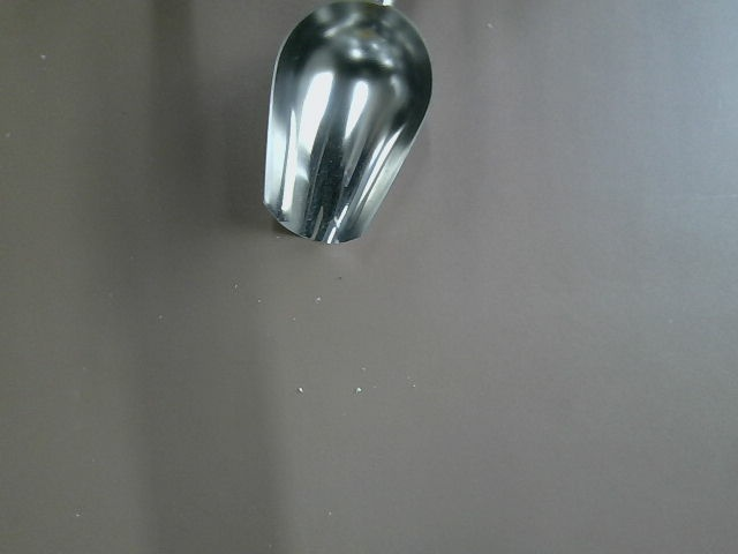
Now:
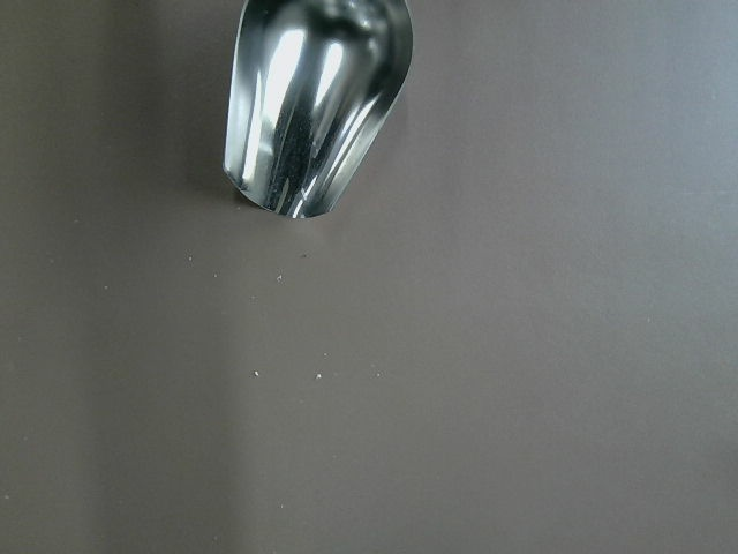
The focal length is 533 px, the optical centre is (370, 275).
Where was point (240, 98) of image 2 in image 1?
[276, 137]
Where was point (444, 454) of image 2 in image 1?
[481, 459]
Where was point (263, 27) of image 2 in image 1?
[295, 71]
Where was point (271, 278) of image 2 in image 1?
[310, 300]
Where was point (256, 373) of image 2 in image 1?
[300, 389]
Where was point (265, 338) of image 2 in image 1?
[308, 356]
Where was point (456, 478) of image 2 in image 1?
[494, 481]
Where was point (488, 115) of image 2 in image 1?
[505, 137]
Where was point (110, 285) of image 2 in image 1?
[164, 314]
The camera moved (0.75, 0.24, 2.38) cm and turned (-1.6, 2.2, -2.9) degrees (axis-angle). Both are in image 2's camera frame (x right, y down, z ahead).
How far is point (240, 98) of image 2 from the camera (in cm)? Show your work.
In image 1: (276, 137)
Lens distortion: small
Corrected for the turn = (276, 137) rotated by (1.6, -2.2, 2.9) degrees = (262, 115)
Disparity in x = 262 - 240 = 22 px
Pixels from centre = 262 - 370 = -108 px
Depth = (focal length * move right - pixels from centre * move ahead) / disparity = (533 * 0.75 - (-108) * 2.38) / 22 = (399.75 - (-257.04)) / 22 = 656.79 / 22 = 29.9 cm
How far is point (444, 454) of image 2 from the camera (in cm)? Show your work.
In image 1: (481, 459)
Lens distortion: small
Corrected for the turn = (481, 459) rotated by (1.6, -2.2, 2.9) degrees = (450, 446)
Disparity in y = 446 - 454 = -8 px, too small to triangulate
Depth by eye ~ 34.9 cm
